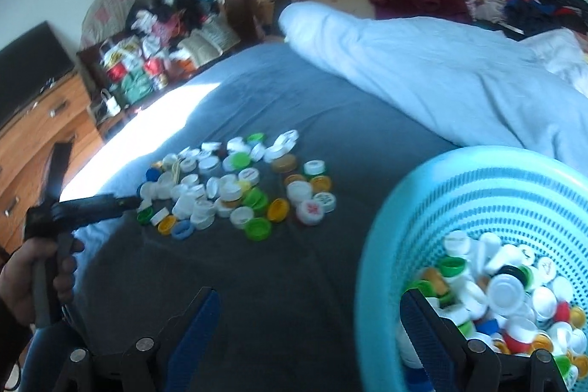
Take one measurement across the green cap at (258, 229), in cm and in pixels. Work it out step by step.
True size ~ 3.3 cm
Endpoints: (244, 229), (271, 229)
Apparent size = 271 - 244 = 27 px
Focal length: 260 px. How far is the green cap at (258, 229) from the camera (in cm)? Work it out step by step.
Distance from the camera = focal length * true size / apparent size = 260 * 3.3 / 27 = 31.8 cm
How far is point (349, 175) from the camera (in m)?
0.382
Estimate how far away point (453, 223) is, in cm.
25.7
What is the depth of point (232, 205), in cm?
33.3
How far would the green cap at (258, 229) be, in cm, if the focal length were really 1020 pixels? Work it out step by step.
Distance from the camera = focal length * true size / apparent size = 1020 * 3.3 / 27 = 124.7 cm
